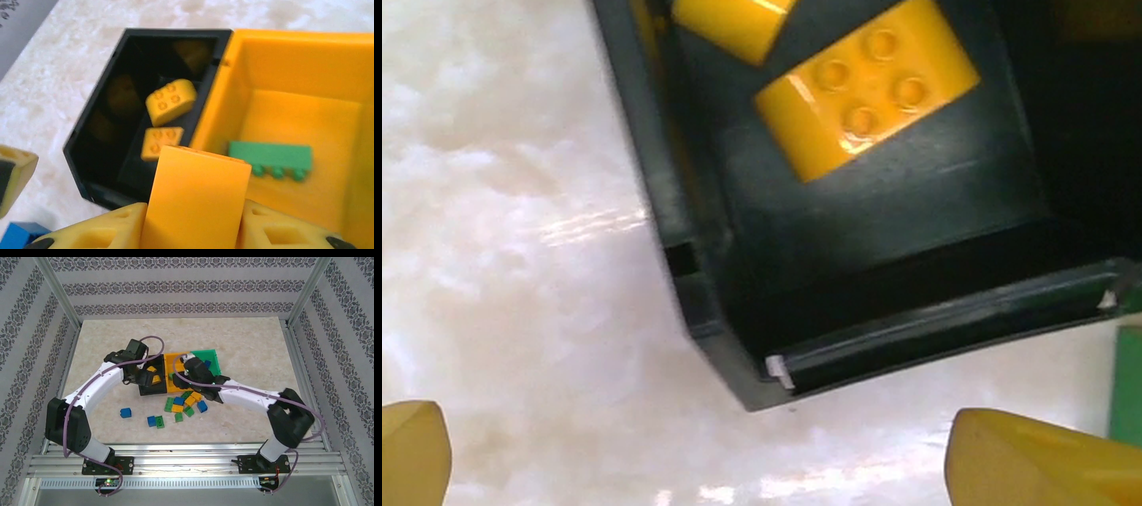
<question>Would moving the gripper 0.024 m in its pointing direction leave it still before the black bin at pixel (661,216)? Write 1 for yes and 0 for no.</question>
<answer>1</answer>
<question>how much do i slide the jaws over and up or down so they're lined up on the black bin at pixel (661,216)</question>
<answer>Left 0.008 m, up 0.011 m</answer>
